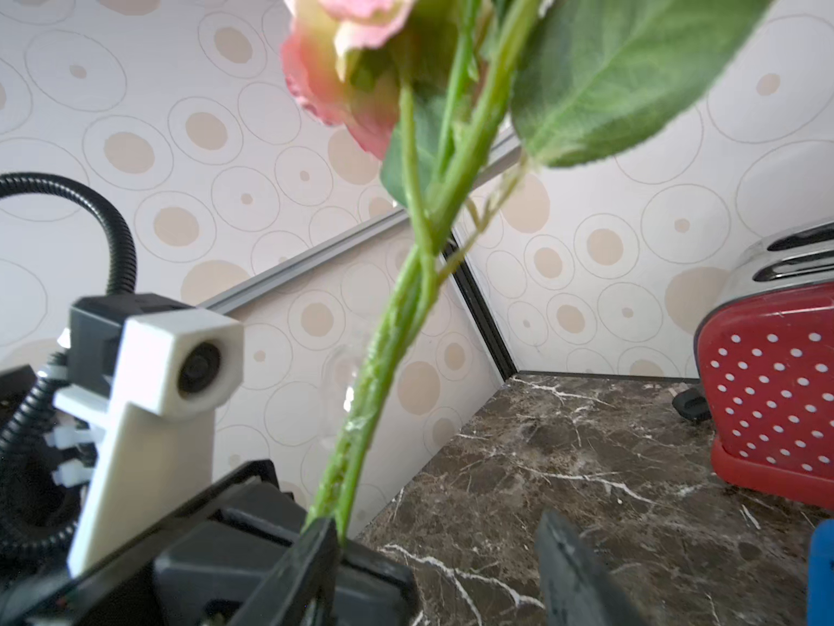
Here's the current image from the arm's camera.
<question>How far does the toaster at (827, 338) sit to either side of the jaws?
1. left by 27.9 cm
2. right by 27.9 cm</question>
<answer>2</answer>
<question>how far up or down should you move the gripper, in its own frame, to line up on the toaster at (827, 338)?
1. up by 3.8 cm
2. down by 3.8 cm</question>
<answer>2</answer>
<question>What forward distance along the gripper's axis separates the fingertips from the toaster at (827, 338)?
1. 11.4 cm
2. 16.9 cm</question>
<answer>2</answer>
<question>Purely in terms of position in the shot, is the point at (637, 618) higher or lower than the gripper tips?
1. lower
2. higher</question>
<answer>1</answer>
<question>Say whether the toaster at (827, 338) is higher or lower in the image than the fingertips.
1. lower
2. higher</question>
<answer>2</answer>
